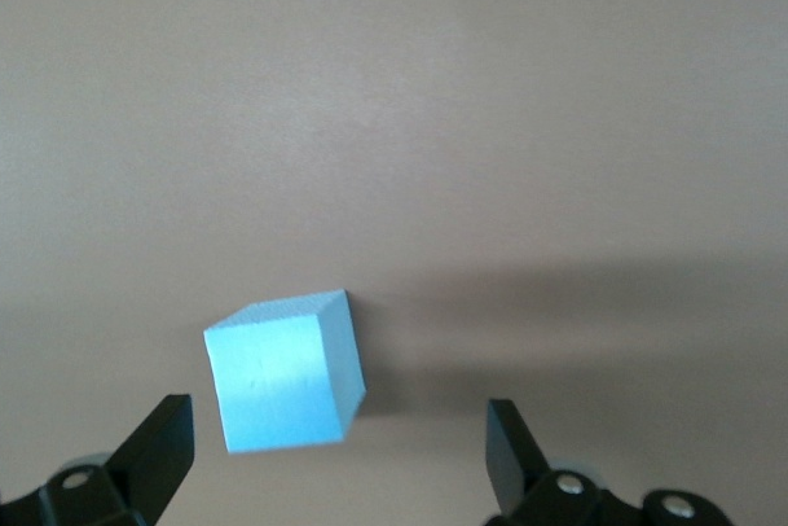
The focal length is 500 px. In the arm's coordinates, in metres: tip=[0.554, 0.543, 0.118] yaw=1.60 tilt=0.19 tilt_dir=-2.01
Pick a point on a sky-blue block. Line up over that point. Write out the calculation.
Sky-blue block: at (289, 382)
Where the gripper would land: (392, 323)
Error right in the picture: about -0.040 m
Error up in the picture: about -0.015 m
Picture right, in the arm's axes = (cos(yaw), sin(yaw)) = (cos(1.60), sin(1.60)) = (-0.029, 1.000)
Picture up, in the arm's axes = (-sin(yaw), cos(yaw)) = (-1.000, -0.029)
Move = error right * picture right + error up * picture up = -0.040 * (-0.029, 1.000) + (-0.015) * (-1.000, -0.029) = (0.016, -0.040) m
New position = tip + move = (0.554, 0.543) + (0.016, -0.040) = (0.570, 0.503) m
Distance to move = sqrt(0.016^2 + (-0.040)^2) = 0.043 m
Already lined up (within 0.02 m)? 0.043 >= 0.02, so no
